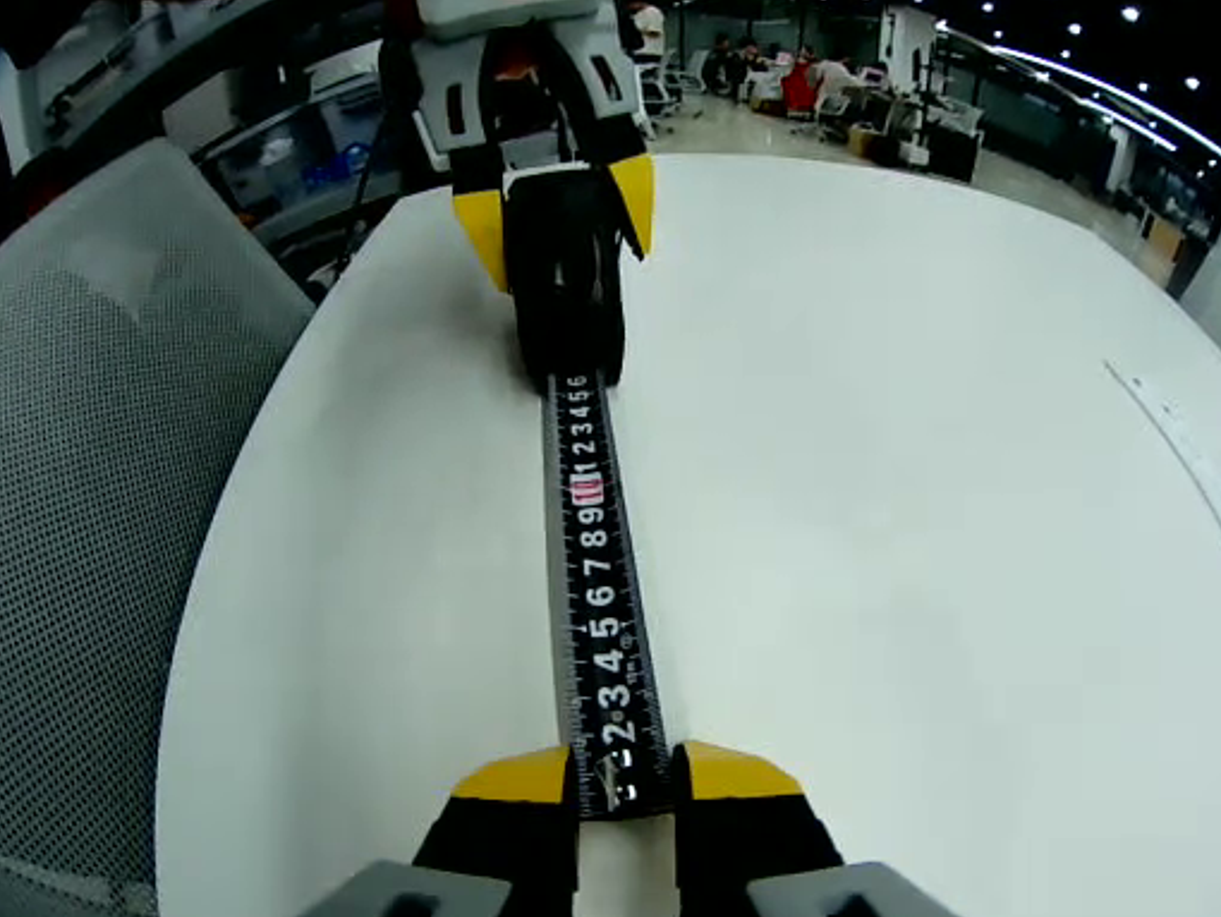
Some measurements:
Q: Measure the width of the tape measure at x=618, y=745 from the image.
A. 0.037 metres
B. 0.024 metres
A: B. 0.024 metres
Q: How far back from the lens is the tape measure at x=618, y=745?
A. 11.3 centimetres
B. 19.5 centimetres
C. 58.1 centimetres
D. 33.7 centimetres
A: A. 11.3 centimetres
